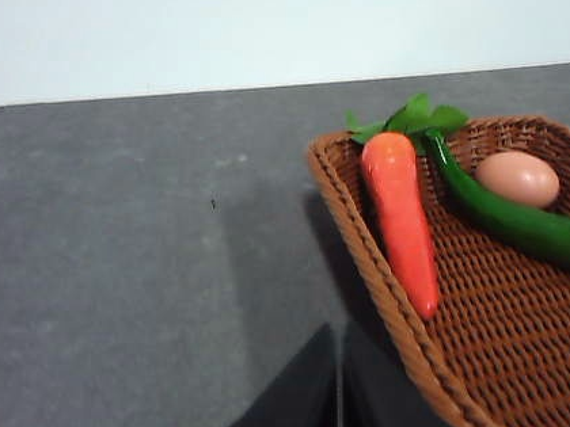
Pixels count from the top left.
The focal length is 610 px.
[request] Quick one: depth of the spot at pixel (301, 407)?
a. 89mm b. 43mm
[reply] a. 89mm
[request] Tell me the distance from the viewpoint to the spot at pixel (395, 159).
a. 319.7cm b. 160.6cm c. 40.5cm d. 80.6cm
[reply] c. 40.5cm
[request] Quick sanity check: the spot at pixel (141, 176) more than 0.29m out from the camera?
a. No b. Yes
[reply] b. Yes
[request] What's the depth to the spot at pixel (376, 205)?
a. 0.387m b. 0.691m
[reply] a. 0.387m
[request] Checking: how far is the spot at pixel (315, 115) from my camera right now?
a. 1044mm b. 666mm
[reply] b. 666mm
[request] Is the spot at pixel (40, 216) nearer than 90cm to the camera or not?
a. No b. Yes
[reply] b. Yes
